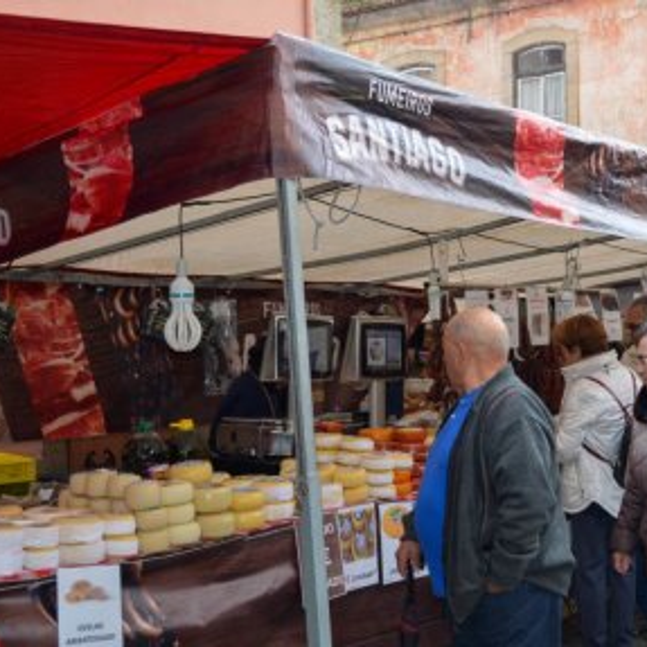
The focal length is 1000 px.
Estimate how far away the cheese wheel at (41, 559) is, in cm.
351.2
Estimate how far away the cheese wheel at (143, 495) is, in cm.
383.4
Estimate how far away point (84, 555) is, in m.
3.598
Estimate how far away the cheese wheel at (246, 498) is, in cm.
409.8
